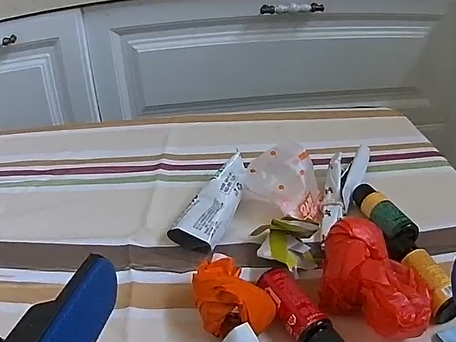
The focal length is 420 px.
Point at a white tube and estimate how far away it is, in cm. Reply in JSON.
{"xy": [210, 208], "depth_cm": 31.1}
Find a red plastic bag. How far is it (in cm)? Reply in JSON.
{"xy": [361, 275], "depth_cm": 22.7}
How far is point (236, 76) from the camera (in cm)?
79.8
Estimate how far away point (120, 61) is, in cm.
73.9
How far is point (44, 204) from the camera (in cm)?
34.3
